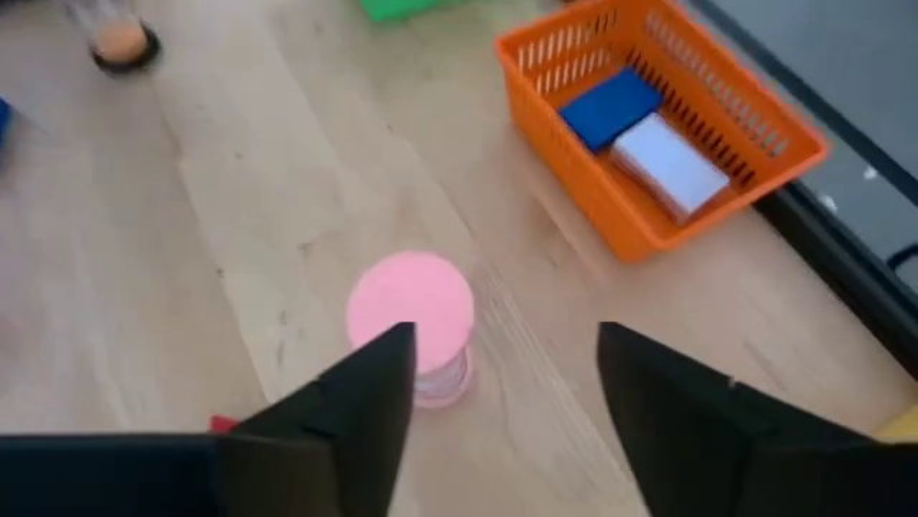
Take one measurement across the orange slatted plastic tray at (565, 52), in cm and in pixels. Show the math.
True span ~ 11.2 cm
Edge pixels: (558, 177), (724, 50)
Apparent span = sqrt((724 - 558)**2 + (177 - 50)**2) = 209 px
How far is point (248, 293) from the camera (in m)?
0.263
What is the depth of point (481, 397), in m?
0.239
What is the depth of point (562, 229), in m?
0.276
